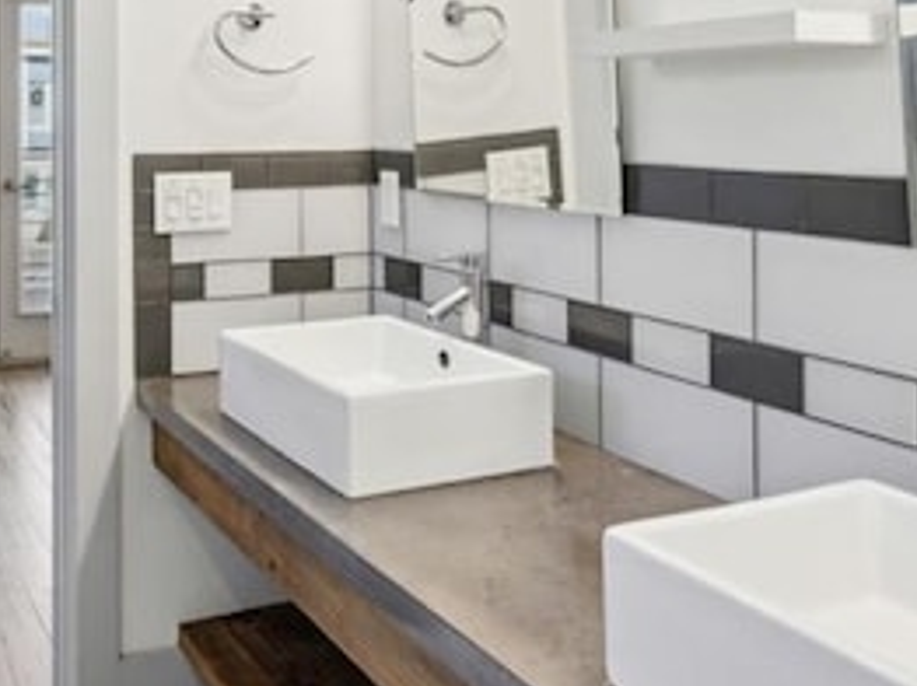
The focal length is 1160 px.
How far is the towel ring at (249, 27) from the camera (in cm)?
240.2
